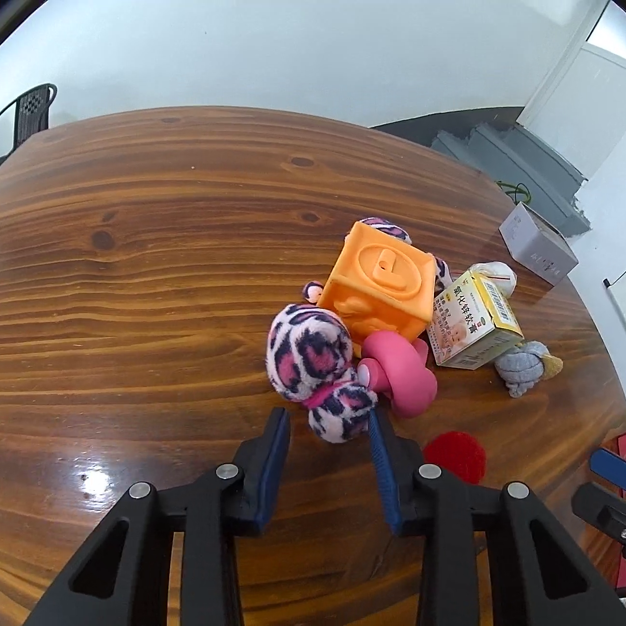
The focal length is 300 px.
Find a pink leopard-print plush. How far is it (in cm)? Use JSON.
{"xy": [307, 357], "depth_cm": 11.2}
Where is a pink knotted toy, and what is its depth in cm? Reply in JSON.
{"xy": [397, 371], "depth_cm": 12.1}
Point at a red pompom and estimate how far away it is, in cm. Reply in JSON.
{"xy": [457, 453], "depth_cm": 13.3}
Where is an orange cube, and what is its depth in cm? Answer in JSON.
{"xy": [380, 284], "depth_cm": 14.4}
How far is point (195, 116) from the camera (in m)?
0.311
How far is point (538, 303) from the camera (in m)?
0.305
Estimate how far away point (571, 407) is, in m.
0.229
